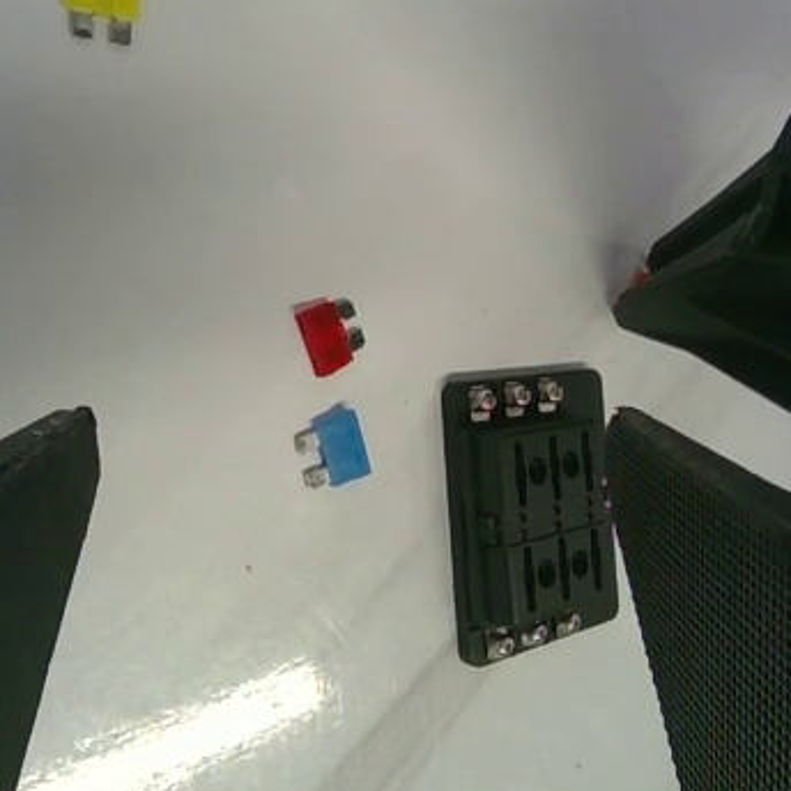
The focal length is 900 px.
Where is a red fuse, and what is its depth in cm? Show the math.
Pixel: (332, 343)
Opposite edges: (320, 300), (343, 365)
Size in pixels = √((343 − 320)² + (365 − 300)²) = 69 px
True size ≈ 1.9 cm
Distance = focal length × true size ÷ size in pixels = 900 × 1.9 ÷ 69 = 24.8 cm
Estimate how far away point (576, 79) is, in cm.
32.2
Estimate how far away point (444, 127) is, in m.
0.282
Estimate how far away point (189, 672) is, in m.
0.220
